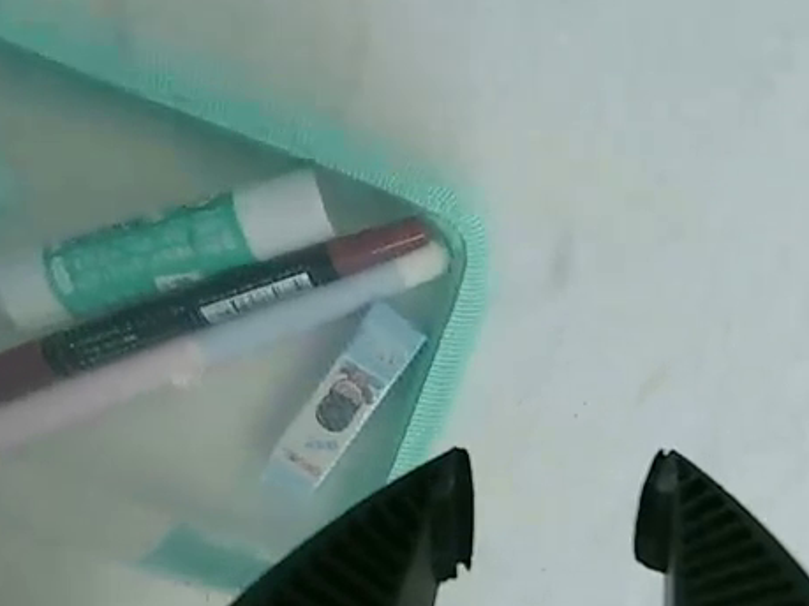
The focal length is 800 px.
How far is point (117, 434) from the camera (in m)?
0.247
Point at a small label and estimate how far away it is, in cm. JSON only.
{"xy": [268, 295], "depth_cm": 24.0}
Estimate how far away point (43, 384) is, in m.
0.236
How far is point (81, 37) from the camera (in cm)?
23.2
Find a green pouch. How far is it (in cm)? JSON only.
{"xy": [80, 133], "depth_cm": 23.5}
